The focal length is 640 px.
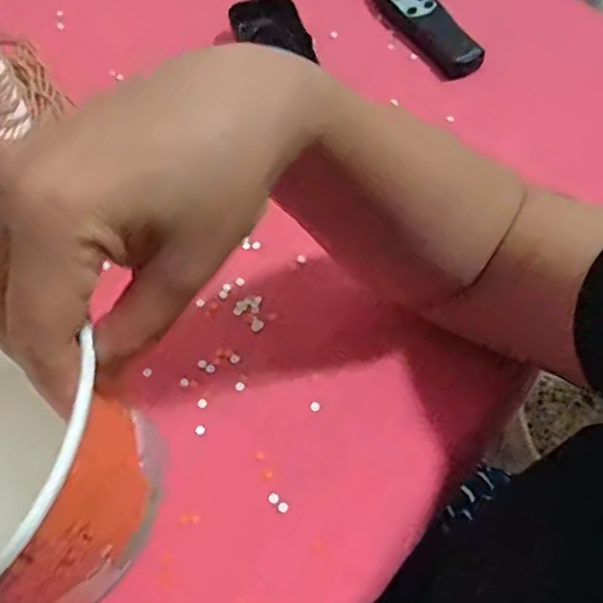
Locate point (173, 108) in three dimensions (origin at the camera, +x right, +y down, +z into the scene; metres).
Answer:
(-0.036, -0.055, 0.179)

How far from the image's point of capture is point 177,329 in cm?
38.1

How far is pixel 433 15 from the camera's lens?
50.4 cm

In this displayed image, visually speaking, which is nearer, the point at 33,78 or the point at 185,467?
the point at 185,467

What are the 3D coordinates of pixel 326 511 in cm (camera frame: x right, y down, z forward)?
(1.3, 11.0, 33.9)

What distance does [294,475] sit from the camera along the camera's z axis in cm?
34.6

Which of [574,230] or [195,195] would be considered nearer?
[195,195]

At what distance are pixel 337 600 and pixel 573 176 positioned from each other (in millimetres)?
423

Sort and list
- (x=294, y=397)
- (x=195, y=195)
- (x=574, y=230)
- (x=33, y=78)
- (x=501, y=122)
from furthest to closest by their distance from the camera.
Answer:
(x=501, y=122) → (x=33, y=78) → (x=294, y=397) → (x=574, y=230) → (x=195, y=195)

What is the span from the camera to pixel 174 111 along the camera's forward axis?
0.587 ft

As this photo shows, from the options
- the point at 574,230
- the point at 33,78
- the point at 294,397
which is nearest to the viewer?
the point at 574,230

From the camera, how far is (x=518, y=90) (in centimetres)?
52.2

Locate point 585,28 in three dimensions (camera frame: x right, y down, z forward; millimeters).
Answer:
(209, -202, 479)

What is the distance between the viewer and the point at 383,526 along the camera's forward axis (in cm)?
33.8

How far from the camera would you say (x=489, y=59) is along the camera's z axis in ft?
1.686

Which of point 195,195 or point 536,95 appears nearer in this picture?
point 195,195

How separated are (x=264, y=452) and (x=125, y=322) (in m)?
0.176

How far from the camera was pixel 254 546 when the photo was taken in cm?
32.8

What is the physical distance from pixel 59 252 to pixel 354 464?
23.3 cm

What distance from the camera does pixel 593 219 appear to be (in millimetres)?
328

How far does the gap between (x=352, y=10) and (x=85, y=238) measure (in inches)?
17.64

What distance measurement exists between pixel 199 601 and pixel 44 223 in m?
0.227

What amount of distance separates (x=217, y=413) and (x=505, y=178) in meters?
0.200
